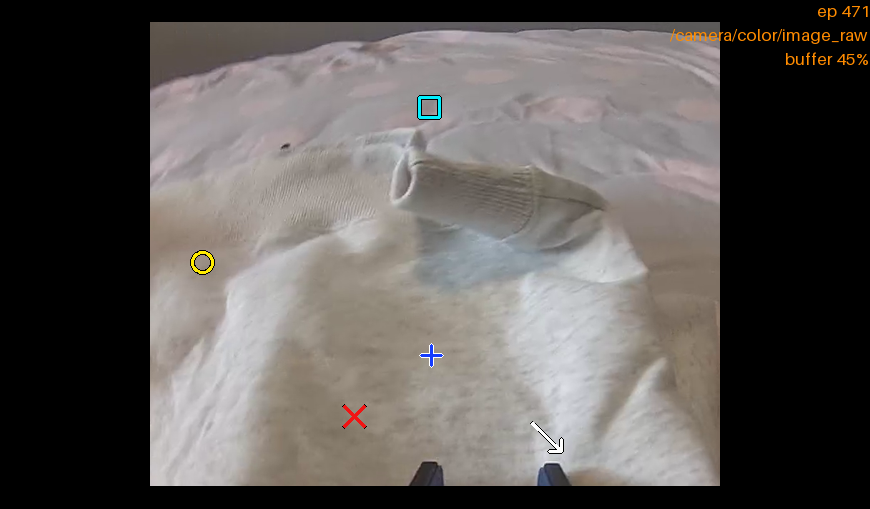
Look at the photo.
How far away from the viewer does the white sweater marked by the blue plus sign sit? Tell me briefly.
It's roughly 22.1 cm from the lens.
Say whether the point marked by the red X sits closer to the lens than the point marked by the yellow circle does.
yes
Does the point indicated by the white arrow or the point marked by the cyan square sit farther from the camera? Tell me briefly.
The point marked by the cyan square sits farther back.
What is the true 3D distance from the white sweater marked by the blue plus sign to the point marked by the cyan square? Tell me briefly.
Straight line: 42.7 cm.
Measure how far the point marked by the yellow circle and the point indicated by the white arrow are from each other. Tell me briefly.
Close to 24.5 cm.
